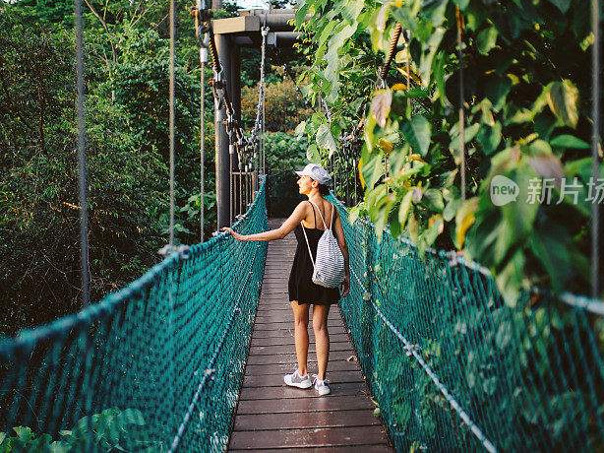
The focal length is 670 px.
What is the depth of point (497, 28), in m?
2.750
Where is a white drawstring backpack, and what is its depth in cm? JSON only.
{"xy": [327, 256], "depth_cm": 485.1}
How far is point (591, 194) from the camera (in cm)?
239.9
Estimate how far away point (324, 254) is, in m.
4.854
